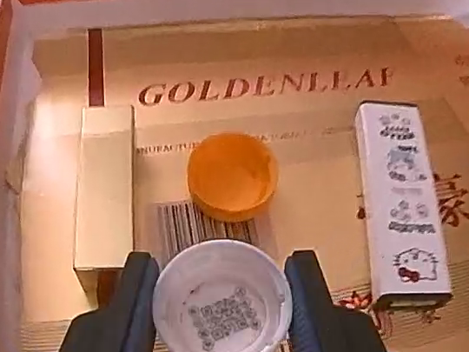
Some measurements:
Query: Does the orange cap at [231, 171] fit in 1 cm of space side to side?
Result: No.
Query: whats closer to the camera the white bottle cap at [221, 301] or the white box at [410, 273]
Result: white bottle cap
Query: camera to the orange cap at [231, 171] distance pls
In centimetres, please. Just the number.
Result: 18
